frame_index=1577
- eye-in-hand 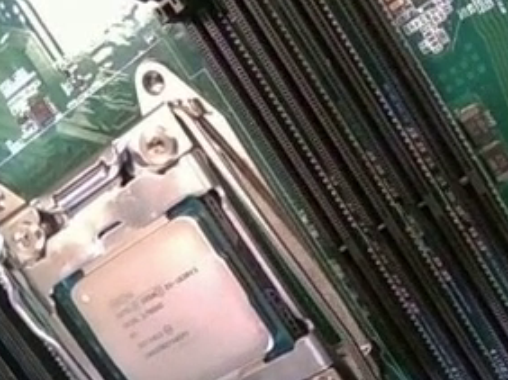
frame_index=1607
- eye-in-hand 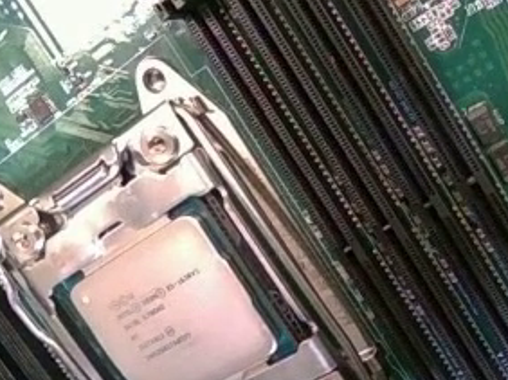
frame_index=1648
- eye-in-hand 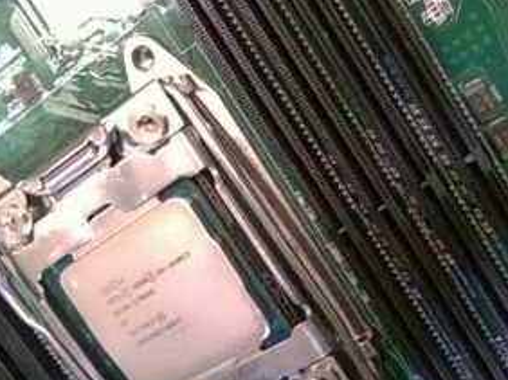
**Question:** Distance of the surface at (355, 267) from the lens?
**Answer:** approximately 5.9 in

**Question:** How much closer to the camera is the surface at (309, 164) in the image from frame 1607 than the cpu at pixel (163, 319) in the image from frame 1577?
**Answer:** 0.9 in

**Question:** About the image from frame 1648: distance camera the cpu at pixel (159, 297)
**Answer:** approximately 6.5 in

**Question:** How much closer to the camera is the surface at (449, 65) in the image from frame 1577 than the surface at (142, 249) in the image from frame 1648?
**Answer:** 0.9 in

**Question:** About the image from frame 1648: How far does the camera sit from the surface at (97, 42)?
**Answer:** approximately 6.4 in

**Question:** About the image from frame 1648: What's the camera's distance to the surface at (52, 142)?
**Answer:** approximately 6.9 in

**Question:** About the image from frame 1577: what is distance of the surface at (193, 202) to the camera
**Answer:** approximately 6.5 in

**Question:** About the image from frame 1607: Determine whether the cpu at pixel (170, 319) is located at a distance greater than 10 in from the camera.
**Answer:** no

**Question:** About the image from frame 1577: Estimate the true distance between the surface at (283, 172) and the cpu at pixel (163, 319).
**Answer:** approximately 1.9 in

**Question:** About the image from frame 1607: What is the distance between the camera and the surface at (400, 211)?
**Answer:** approximately 5.8 in

